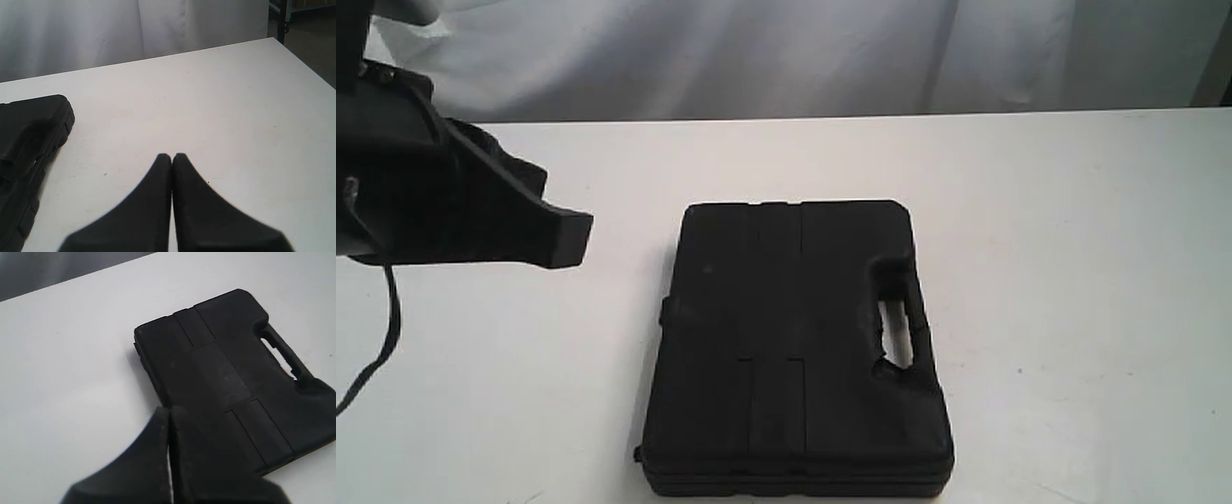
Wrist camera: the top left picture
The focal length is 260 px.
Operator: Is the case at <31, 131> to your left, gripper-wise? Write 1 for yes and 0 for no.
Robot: 1
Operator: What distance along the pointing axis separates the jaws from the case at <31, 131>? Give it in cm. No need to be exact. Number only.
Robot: 27
